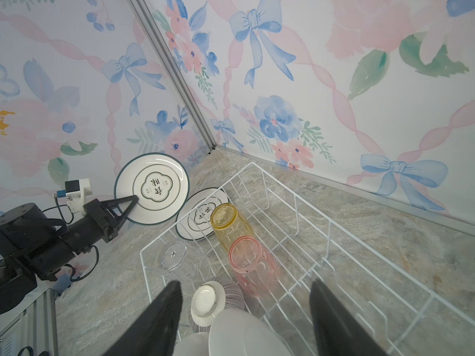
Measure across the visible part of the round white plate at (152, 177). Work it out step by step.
Physical span ≈ 17.2 cm
Opposite edges: (135, 158), (170, 218)
Span in pixels = √((170 − 135)² + (218 − 158)²) = 69 px
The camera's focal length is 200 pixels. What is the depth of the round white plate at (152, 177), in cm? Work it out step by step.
Distance = focal length × physical span ÷ span in pixels = 200 × 17.2 ÷ 69 = 49.9 cm
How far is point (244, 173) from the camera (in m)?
0.678
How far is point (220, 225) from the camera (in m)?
0.421
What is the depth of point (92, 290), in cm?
56.9
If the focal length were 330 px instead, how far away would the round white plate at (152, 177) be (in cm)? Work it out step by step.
Distance = focal length × physical span ÷ span in pixels = 330 × 17.2 ÷ 69 = 82.3 cm
